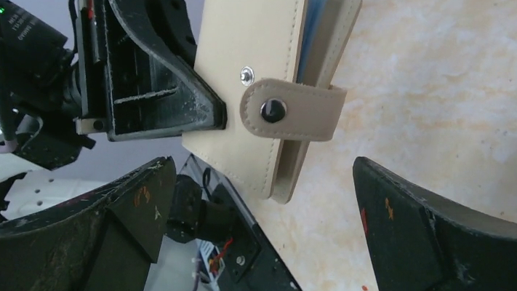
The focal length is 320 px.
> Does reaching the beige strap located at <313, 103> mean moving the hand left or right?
right
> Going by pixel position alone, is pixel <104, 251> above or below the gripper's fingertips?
below
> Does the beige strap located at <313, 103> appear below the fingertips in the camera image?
no
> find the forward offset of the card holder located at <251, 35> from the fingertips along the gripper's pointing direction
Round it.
around 0.04 m
